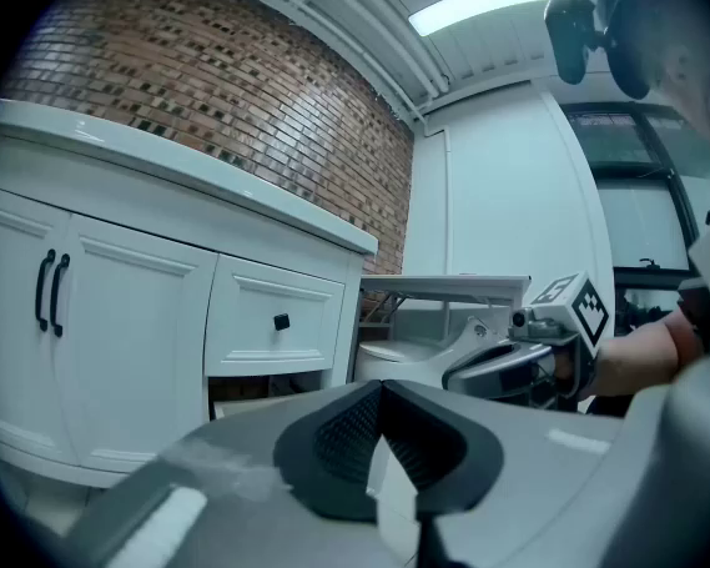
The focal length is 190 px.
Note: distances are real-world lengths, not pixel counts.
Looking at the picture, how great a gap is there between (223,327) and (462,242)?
1286mm

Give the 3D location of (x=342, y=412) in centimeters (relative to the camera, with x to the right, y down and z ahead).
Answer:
(-0.6, 5.2, 6.8)

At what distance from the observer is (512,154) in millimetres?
915

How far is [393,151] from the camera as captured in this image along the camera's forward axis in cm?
132.2

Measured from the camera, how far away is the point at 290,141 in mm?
797

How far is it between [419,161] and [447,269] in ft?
3.443

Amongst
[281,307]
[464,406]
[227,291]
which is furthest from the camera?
[281,307]

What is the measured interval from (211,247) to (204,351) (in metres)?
0.184

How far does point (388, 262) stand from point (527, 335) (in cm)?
116.6

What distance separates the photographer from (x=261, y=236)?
0.349 metres

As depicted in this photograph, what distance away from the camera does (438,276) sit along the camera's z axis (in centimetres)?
56.9

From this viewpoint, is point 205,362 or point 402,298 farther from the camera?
point 402,298

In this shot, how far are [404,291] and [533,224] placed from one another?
36.74 inches

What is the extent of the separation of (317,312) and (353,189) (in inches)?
35.82

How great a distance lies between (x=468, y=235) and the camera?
1.086 m

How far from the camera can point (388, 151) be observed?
4.205ft

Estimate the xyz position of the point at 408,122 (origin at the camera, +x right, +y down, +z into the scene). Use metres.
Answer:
(0.502, -1.609, 1.483)

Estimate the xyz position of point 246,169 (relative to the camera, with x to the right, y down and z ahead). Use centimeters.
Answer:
(-47.6, -49.0, 68.8)

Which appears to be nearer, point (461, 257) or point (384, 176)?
point (461, 257)

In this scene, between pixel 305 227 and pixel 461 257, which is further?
pixel 461 257

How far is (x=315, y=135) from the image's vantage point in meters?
0.880

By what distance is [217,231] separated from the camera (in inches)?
11.63

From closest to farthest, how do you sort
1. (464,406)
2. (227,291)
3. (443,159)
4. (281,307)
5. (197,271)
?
(464,406) < (197,271) < (227,291) < (281,307) < (443,159)
